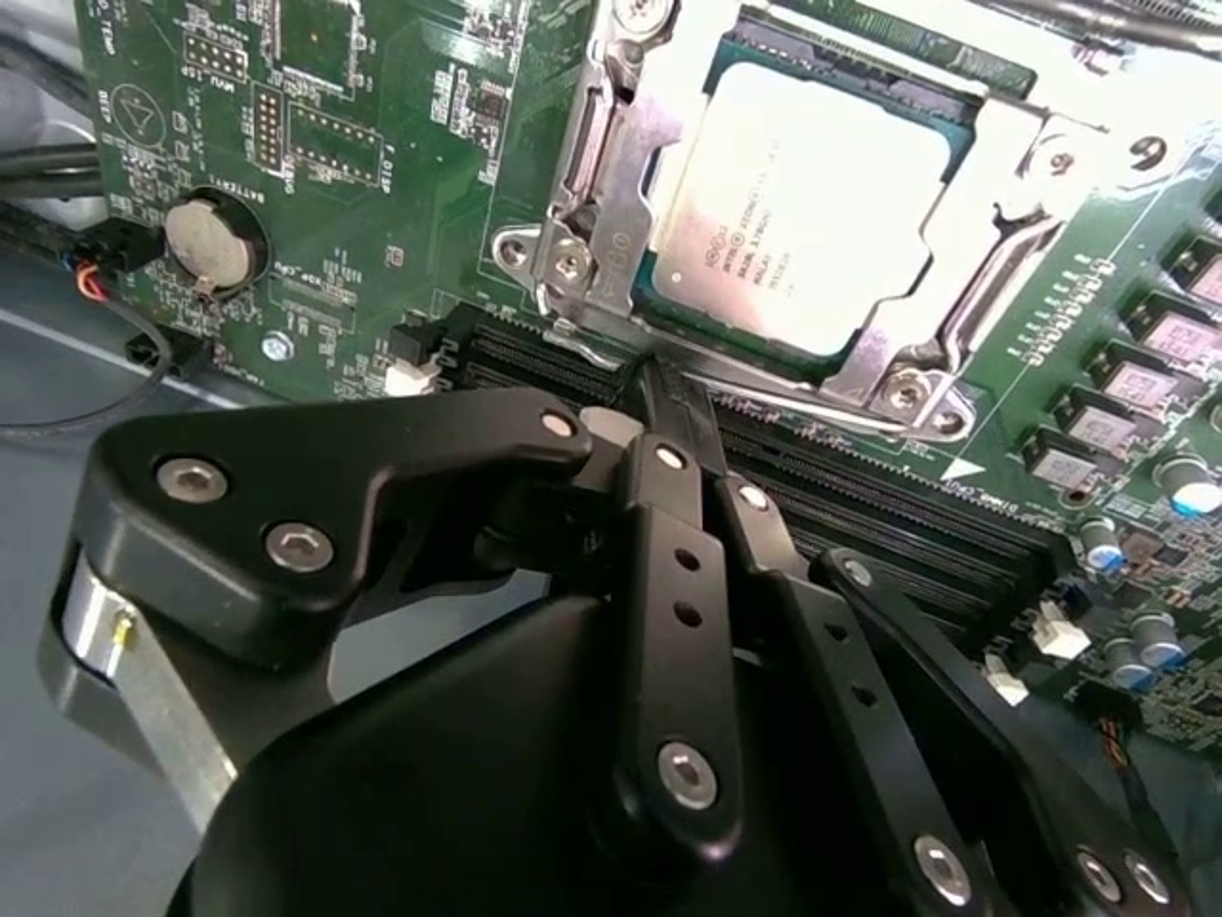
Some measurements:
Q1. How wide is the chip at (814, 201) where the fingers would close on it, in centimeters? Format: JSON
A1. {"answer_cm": 4}

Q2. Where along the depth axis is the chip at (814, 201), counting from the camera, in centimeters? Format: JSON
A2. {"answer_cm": 13}

